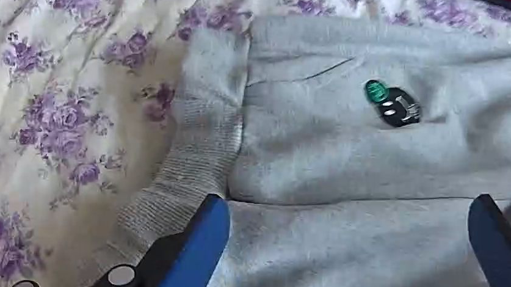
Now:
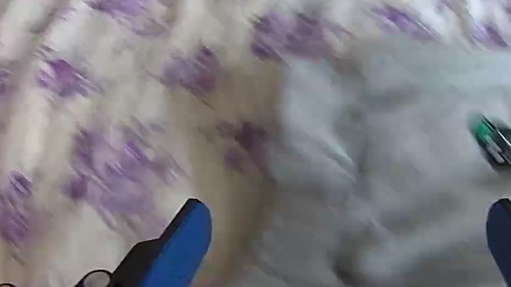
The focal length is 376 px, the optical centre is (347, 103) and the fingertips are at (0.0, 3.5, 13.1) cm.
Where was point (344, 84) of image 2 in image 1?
[238, 45]
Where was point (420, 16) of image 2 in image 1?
[329, 7]
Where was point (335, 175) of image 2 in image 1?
[226, 116]
